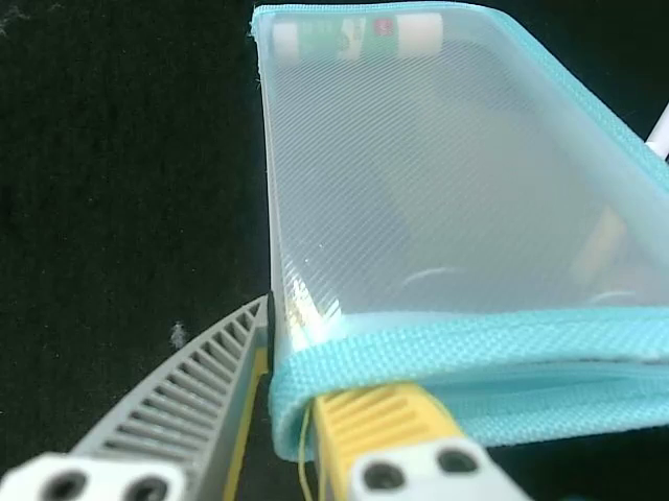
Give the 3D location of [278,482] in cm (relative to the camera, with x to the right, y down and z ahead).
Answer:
(-2.1, 11.5, 23.0)

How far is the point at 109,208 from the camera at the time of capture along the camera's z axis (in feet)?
0.803

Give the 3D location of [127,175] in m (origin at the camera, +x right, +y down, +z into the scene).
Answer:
(-0.101, -0.035, 0.247)

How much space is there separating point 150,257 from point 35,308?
6.1cm

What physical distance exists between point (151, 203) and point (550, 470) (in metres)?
0.237

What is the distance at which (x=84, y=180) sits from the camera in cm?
24.7

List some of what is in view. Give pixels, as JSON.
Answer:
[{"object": "pouch", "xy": [418, 188]}]

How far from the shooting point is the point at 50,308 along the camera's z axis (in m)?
0.238

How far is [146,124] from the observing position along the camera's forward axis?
0.251 meters

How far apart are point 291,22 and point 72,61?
0.119 m

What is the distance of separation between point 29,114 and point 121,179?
0.202ft

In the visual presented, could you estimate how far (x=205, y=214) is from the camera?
0.245 m

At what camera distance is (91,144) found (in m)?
0.249

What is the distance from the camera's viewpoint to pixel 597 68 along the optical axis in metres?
0.258

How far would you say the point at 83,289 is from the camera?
24.0 centimetres
